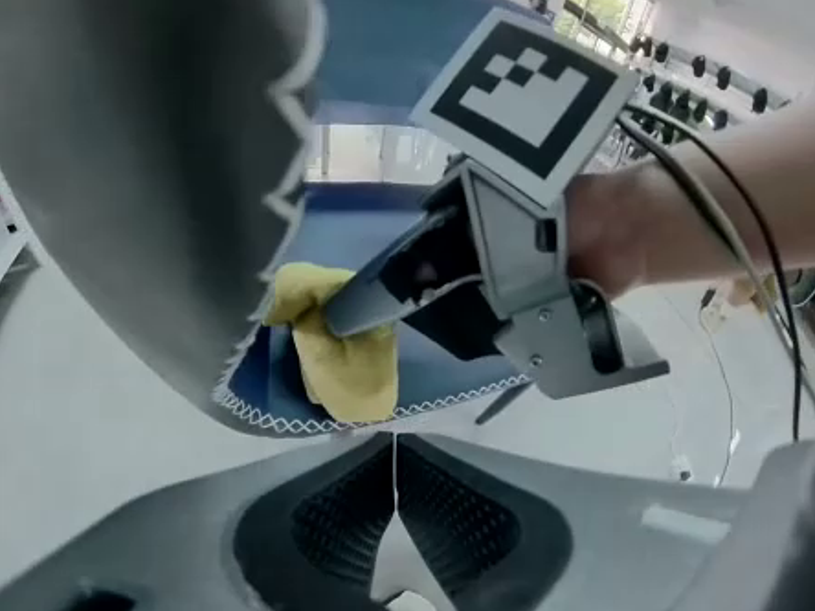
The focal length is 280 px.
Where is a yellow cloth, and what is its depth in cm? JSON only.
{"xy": [349, 378], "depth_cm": 17.8}
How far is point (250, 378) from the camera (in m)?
0.173
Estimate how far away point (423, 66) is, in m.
0.425
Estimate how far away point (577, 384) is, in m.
0.127
